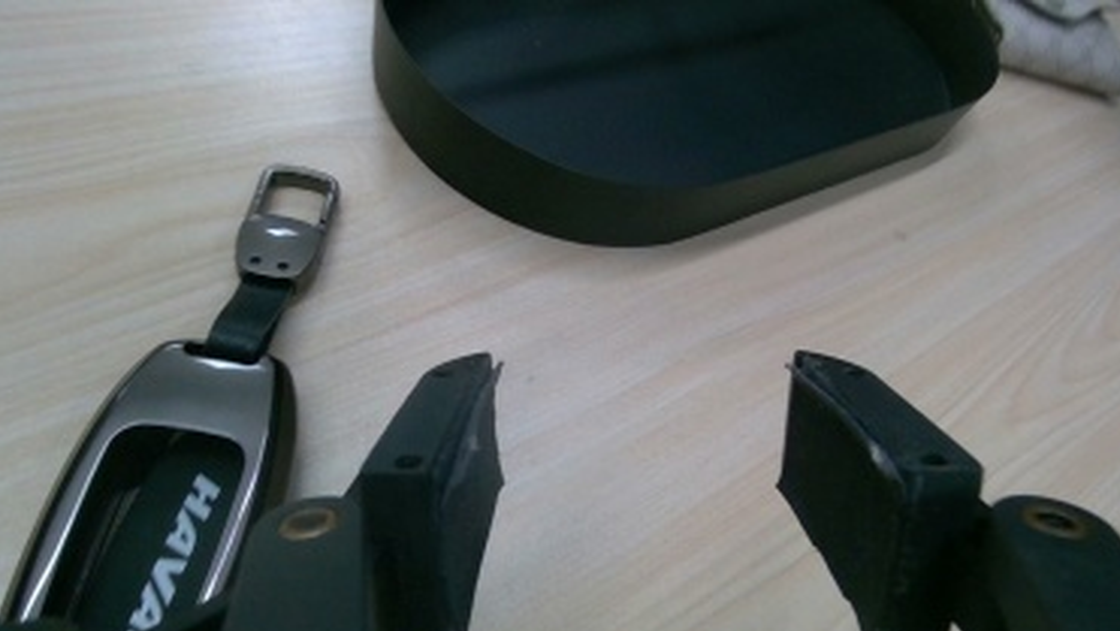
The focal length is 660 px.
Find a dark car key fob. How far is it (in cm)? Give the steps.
Location: (173, 475)
Endpoints: (132, 375), (285, 472)
Span in the image = √((285 − 132)² + (472 − 375)²) = 181 px
Physical span ≈ 3.7 cm
Depth = focal length × physical span / span in the image = 660 × 3.7 / 181 = 13.5 cm
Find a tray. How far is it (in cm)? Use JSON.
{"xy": [626, 119], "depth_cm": 24.8}
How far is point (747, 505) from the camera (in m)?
0.18
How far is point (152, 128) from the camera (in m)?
0.19
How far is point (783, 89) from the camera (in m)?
0.29
